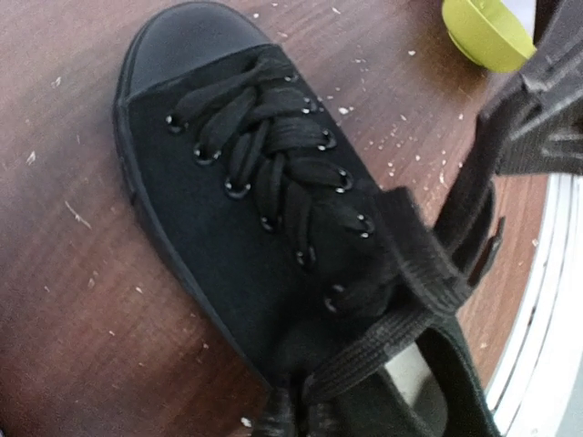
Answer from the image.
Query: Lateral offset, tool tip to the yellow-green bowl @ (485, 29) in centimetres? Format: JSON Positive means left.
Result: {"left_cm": -15.2}
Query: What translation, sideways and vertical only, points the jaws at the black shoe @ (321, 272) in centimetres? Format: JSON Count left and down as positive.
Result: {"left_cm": -0.5, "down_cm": -4.1}
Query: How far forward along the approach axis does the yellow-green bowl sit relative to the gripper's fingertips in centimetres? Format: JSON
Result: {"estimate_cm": 17.6}
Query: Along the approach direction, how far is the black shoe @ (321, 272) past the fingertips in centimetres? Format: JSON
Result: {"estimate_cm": 0.8}
